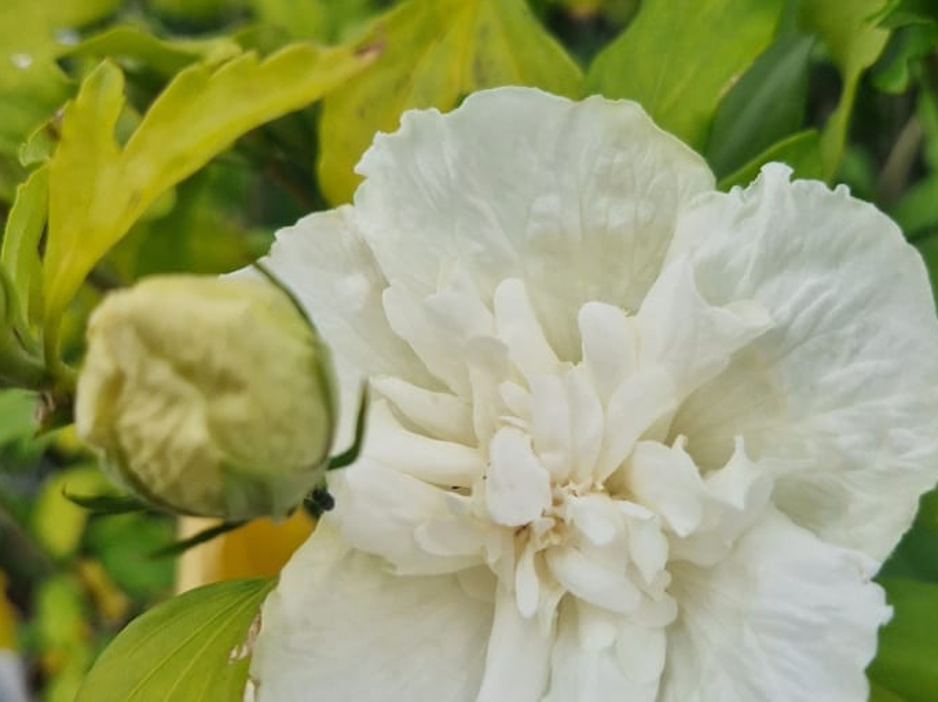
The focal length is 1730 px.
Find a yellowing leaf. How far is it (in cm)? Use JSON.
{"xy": [160, 146], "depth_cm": 20.5}
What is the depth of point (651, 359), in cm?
20.6
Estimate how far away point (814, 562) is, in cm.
19.7
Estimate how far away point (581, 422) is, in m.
0.209
